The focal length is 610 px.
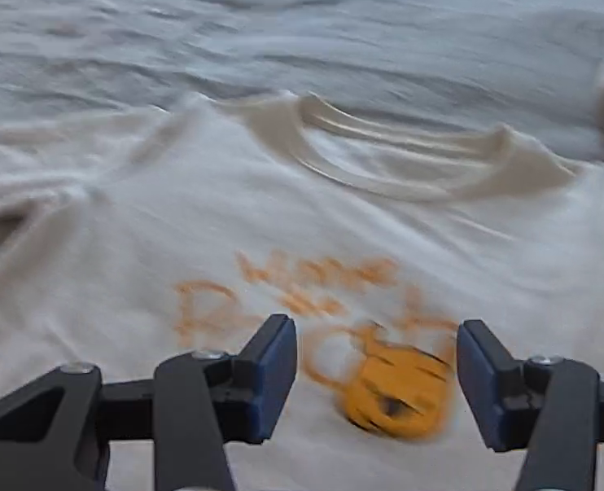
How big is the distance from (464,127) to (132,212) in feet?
0.755

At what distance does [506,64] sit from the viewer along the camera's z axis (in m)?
0.478

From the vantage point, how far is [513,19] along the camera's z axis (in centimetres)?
56.5

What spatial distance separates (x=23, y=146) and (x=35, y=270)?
13.5 cm

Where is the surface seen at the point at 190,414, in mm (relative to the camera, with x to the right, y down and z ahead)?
(-16, 24, 81)

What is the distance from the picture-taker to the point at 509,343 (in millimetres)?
261

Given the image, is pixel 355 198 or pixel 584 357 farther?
pixel 355 198

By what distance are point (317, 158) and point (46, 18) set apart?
402mm

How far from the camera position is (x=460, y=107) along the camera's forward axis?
425mm

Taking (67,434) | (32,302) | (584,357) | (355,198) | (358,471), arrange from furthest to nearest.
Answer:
(355,198) → (32,302) → (584,357) → (358,471) → (67,434)

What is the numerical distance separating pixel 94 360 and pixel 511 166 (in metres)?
0.260

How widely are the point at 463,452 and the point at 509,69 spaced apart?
361 mm

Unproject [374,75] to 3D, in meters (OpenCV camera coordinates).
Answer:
(0.056, -0.134, 0.461)

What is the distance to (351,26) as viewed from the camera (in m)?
0.540

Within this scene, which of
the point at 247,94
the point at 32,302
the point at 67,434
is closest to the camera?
the point at 67,434

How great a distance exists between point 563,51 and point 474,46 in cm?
8.8

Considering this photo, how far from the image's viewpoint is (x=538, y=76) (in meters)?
0.464

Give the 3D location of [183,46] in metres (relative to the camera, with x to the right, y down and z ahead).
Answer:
(-0.108, -0.173, 0.510)

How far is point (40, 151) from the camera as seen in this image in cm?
38.7

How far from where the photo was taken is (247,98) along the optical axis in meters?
0.438

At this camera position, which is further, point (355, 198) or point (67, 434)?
point (355, 198)

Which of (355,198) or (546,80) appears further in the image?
(546,80)

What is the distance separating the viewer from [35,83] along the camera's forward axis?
465 mm
